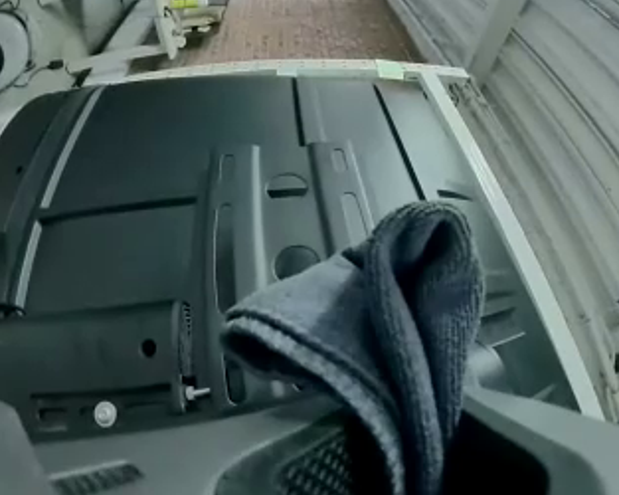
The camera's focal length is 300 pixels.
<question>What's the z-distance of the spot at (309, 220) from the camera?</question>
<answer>22.3 cm.</answer>
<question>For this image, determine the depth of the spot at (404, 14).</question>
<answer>238.6 cm.</answer>
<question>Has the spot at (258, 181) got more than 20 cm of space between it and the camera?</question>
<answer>Yep.</answer>
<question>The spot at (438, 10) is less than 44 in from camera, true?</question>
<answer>Nope.</answer>
